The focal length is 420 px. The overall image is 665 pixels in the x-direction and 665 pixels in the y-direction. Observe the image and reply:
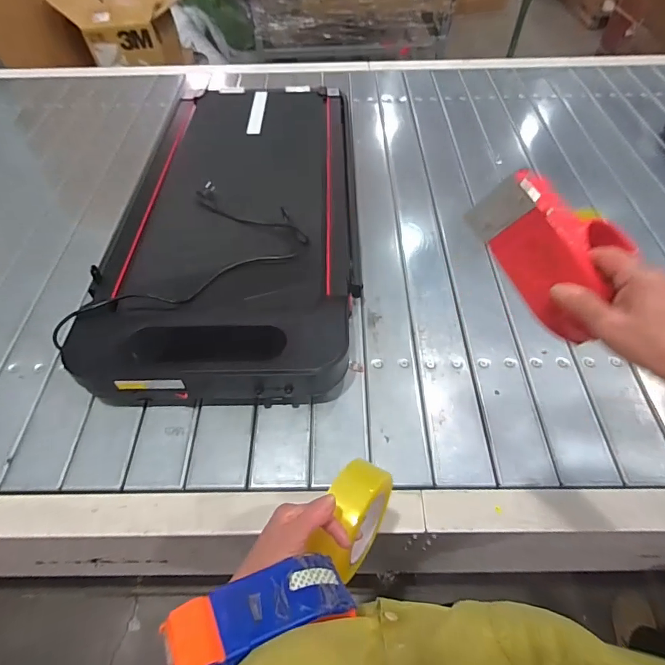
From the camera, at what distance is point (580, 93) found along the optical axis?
1.57 meters

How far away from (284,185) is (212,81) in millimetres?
838

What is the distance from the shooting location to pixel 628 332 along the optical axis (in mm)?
308

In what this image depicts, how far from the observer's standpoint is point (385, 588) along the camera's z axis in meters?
1.22

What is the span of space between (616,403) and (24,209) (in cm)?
154.9

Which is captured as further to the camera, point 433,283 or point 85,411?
point 433,283

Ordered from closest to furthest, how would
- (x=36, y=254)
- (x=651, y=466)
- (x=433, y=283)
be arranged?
(x=651, y=466), (x=433, y=283), (x=36, y=254)

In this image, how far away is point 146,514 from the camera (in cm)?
65.1

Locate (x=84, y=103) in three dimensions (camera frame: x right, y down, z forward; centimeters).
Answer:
(-92.4, -85.3, 156.9)

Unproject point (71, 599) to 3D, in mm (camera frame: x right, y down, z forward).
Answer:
(-962, 985, 1557)

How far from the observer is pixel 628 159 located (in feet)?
4.10

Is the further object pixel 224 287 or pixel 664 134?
pixel 664 134

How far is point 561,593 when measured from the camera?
1.21 meters

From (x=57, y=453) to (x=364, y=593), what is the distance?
90.4 centimetres

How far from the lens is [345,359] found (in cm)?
73.6

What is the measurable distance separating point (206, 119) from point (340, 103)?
41.7cm

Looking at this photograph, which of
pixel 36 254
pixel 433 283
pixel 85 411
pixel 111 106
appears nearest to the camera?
pixel 85 411

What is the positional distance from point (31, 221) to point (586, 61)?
2.05 meters

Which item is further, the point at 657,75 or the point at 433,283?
the point at 657,75

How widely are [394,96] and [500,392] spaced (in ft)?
4.20

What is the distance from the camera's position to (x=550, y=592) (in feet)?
3.99

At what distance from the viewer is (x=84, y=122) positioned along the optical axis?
58.10 inches

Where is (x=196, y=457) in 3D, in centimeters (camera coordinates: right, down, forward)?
(-23.1, 21.1, 71.6)
